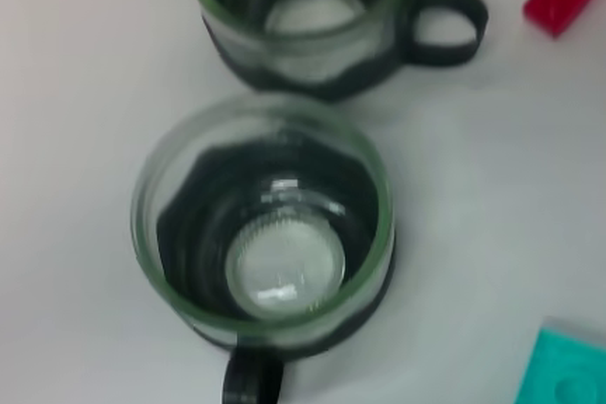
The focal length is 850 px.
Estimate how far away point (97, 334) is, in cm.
28.5
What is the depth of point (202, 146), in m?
0.266
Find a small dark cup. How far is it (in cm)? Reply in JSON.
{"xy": [314, 41], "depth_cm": 26.2}
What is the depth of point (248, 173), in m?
0.277
